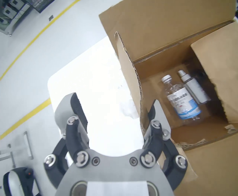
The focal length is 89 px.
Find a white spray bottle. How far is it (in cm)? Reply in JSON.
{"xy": [193, 87], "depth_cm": 28.9}
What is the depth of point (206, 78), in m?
0.290
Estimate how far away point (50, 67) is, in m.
1.428
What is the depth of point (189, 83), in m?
0.295
